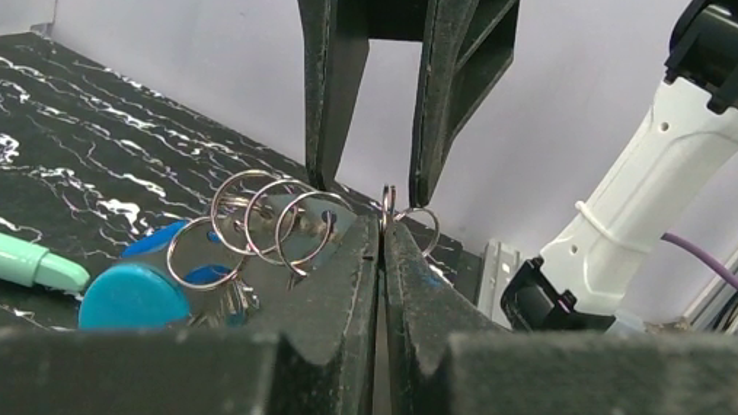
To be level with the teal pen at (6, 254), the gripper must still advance 141 millimeters.
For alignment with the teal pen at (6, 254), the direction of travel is left.
